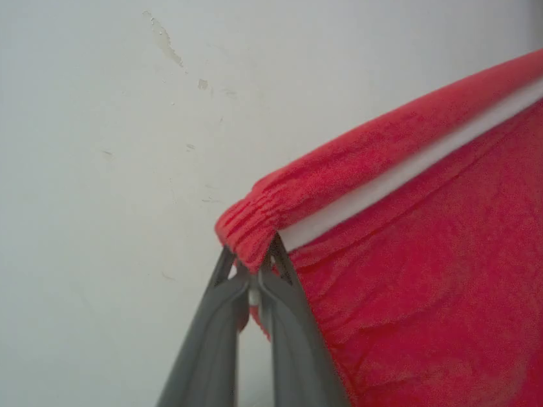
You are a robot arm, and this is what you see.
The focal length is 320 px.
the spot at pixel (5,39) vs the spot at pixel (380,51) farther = spot at pixel (380,51)
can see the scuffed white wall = Yes
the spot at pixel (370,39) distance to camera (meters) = 0.594
